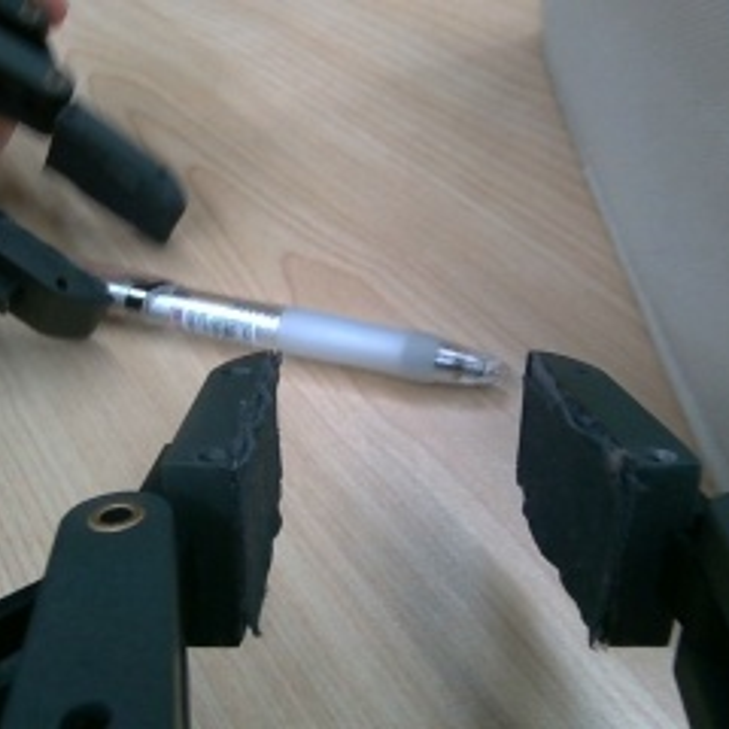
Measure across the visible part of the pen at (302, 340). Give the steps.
Physical span ≈ 1.2 cm
Edge pixels: (299, 358), (309, 310)
Span in the image = √((309 − 299)² + (358 − 310)²) = 49 px
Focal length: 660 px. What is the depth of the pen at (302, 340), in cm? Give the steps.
Depth = focal length × physical span / span in the image = 660 × 1.2 / 49 = 16.2 cm
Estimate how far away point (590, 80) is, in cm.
17.5
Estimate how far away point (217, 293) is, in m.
0.18
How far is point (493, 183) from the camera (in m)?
0.20
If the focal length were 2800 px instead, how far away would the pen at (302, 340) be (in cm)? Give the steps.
Depth = focal length × physical span / span in the image = 2800 × 1.2 / 49 = 68.6 cm
